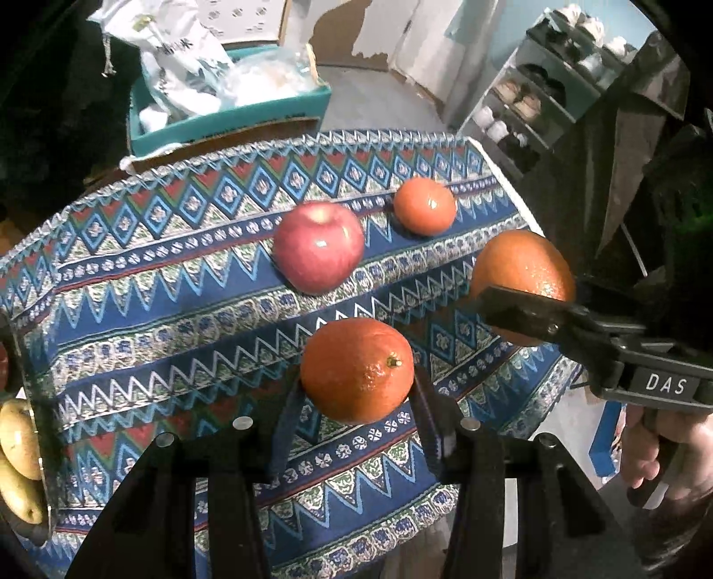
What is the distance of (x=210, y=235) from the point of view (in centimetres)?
21.6

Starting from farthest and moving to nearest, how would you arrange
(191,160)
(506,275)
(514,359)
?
(514,359) > (191,160) > (506,275)

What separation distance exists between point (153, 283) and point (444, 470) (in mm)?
233

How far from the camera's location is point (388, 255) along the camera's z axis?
0.274m

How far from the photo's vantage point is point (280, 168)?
24.8 cm

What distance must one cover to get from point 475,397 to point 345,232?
0.186 metres

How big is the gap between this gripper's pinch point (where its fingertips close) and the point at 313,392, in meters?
0.037

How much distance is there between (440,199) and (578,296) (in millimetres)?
166

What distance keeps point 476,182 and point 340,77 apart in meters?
1.311

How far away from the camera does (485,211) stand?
341mm

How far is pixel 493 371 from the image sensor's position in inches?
9.68

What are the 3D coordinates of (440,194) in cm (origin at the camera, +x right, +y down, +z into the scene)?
(8.7, -10.8, 25.3)

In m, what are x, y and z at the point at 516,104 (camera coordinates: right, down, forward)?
(0.611, -0.741, 0.698)

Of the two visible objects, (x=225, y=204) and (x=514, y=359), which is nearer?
(x=225, y=204)

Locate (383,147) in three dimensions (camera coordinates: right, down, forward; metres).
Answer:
(0.037, -0.197, 0.311)

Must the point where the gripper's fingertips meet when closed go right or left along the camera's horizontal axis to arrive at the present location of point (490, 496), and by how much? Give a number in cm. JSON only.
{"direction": "right", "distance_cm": 3.2}

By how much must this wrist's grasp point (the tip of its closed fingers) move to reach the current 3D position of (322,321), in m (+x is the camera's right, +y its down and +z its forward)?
(-0.027, -0.017, 0.097)

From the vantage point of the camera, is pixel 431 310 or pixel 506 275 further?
pixel 431 310

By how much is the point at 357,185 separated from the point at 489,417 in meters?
0.278

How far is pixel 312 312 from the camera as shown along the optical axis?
22.7 cm

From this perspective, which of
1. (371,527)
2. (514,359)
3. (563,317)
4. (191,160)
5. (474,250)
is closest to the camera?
(563,317)

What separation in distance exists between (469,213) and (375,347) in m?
0.310

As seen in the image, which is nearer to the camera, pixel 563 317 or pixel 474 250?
pixel 563 317

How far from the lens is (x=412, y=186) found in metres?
0.253

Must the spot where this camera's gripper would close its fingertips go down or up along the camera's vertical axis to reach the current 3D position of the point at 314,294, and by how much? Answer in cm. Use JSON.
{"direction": "up", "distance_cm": 4.0}

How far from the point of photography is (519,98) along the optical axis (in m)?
0.677

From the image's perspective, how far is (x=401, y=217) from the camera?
0.873ft
